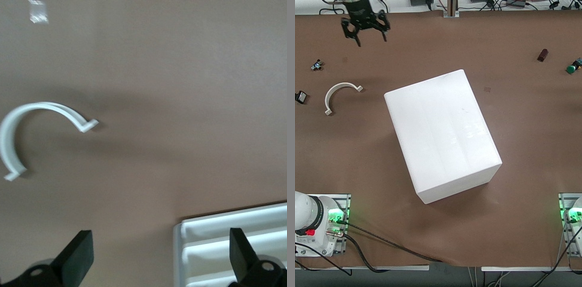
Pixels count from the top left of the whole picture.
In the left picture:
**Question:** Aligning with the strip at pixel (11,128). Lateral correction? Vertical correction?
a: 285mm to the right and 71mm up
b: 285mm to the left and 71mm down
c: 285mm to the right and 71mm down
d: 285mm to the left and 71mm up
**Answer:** d

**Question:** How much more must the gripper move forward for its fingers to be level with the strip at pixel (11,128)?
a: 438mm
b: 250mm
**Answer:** b

